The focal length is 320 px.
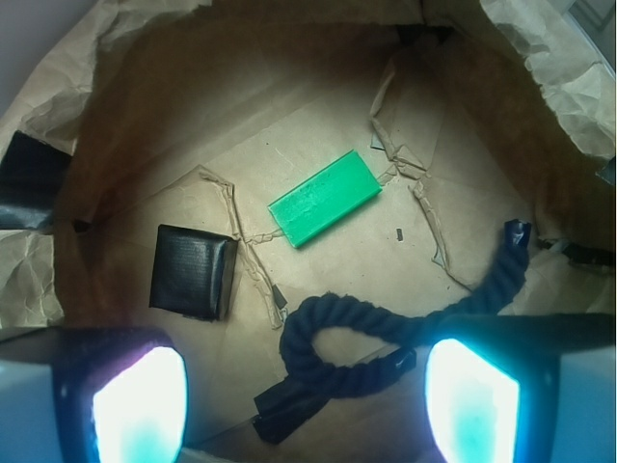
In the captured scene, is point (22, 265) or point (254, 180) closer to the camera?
point (22, 265)

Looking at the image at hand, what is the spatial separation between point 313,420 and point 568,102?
193mm

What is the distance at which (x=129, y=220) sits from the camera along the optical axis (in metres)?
0.203

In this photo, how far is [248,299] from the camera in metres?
0.195

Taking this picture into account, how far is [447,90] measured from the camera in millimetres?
191

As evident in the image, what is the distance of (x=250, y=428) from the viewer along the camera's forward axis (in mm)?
188

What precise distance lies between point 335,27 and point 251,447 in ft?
0.853

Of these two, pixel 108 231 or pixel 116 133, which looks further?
pixel 108 231

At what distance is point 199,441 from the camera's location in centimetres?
19.1

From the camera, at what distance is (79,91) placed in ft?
0.402

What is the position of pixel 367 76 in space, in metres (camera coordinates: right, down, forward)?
(0.047, -0.101, 0.199)

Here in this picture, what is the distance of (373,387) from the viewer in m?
0.175

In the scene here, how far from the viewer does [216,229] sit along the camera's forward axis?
0.201 m

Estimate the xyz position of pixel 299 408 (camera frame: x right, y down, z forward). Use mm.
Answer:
(4, 101, 183)

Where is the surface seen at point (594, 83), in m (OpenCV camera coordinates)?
(0.096, -0.048, 0.088)

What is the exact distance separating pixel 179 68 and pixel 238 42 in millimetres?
36

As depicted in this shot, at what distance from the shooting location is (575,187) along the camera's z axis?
0.150m

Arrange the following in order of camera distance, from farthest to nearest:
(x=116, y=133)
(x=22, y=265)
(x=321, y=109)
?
(x=321, y=109), (x=116, y=133), (x=22, y=265)

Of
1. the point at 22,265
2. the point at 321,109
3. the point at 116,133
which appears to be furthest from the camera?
the point at 321,109

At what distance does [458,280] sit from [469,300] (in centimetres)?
1.3

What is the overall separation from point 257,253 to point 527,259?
0.152m

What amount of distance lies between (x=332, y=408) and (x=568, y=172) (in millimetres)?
183

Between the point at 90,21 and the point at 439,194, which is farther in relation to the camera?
the point at 439,194
